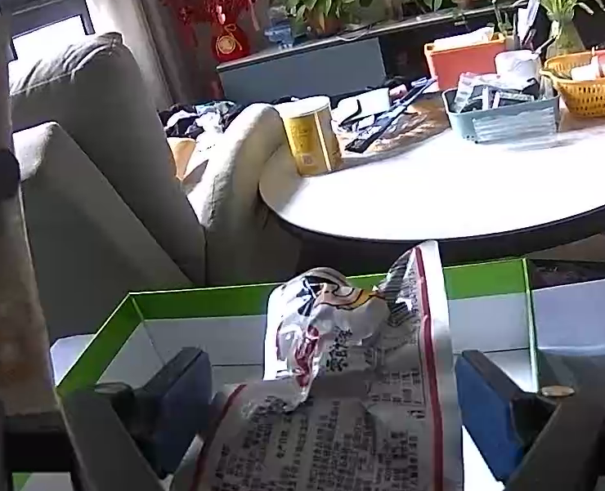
| the point at 253,221 distance to camera | 984 millimetres |
| farther from lens, the point at 101,305 or the point at 351,41 | the point at 351,41 |
| the point at 383,247 distance from lens | 759 millimetres |
| the point at 104,167 camera range | 680 millimetres |
| deeper of the point at 412,439 and the point at 229,212 | the point at 229,212 |
| the point at 351,41 → the point at 412,439 length | 2347 millimetres |
| the point at 104,167 → the point at 383,247 length | 354 millimetres |
